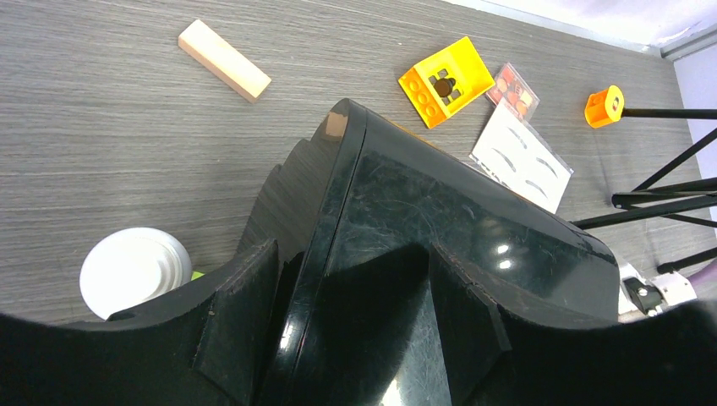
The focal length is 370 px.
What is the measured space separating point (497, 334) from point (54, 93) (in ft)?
1.056

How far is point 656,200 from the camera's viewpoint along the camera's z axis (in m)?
0.489

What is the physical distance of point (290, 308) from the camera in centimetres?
12.4

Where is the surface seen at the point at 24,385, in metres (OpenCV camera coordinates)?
(-0.037, 0.020, 0.040)

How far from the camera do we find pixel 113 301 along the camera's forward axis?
0.142m

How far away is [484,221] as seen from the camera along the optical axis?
17.1cm

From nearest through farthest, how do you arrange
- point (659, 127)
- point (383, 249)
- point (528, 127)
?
point (383, 249)
point (528, 127)
point (659, 127)

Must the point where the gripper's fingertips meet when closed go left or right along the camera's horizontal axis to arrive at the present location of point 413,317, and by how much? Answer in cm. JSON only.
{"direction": "right", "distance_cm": 2.4}

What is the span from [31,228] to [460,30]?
0.474 metres

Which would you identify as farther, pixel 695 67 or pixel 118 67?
pixel 695 67

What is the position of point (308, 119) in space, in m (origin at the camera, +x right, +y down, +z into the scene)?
(-0.047, -0.080, 0.343)

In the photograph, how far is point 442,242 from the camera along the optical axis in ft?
0.515

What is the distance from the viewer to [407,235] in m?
0.149

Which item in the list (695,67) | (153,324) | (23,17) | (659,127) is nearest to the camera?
(153,324)

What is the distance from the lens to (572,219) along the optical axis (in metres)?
0.498

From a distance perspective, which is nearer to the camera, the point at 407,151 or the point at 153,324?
the point at 153,324

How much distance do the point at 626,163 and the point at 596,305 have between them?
0.510 m

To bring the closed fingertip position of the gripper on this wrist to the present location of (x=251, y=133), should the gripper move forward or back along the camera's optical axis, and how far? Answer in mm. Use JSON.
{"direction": "forward", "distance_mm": 167}

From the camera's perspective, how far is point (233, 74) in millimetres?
304

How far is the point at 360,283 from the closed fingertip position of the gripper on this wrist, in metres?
0.018

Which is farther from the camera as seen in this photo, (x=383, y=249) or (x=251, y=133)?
(x=251, y=133)

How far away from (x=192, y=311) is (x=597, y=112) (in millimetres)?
632

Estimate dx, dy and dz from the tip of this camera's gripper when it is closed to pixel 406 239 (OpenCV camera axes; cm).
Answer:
(2.2, -0.4, -0.1)

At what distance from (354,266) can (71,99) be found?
260 millimetres

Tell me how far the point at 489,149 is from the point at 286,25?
0.883 ft

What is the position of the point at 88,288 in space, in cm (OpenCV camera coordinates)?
(-10.5, 3.3, 14.1)

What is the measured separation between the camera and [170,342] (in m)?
0.064
